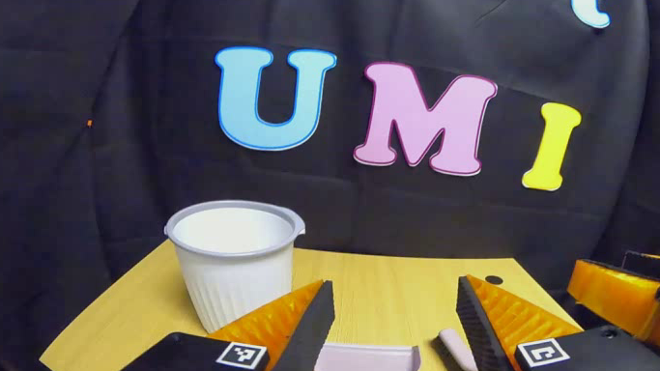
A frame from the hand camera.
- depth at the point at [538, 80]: 53.8 cm
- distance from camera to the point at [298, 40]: 59.4 cm
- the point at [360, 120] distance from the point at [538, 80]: 42.2 cm
